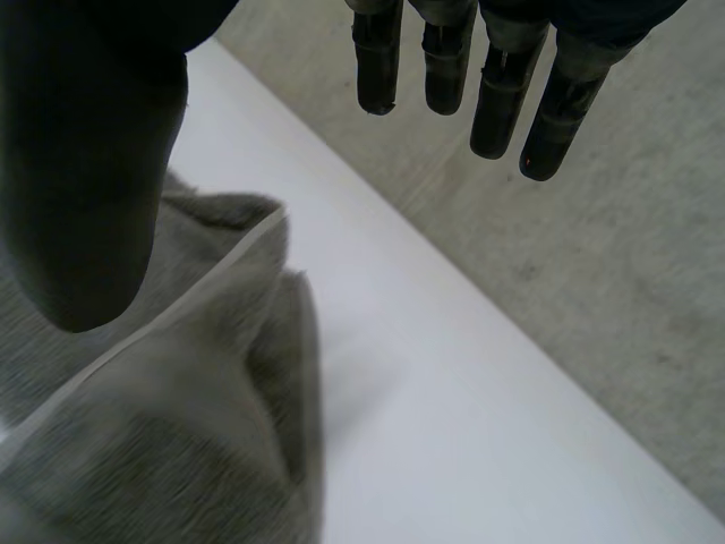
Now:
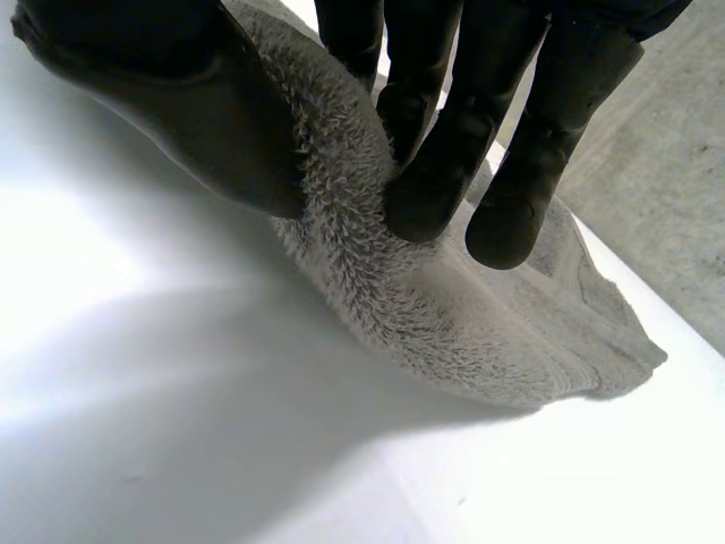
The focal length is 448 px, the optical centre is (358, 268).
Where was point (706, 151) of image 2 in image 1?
[511, 180]
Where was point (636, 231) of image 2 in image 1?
[467, 246]
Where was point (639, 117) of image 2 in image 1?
[462, 151]
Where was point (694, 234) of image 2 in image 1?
[509, 247]
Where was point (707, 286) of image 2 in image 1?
[520, 288]
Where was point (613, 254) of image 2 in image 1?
[452, 266]
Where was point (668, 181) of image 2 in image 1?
[487, 204]
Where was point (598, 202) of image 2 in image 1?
[438, 222]
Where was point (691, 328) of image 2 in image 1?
[512, 323]
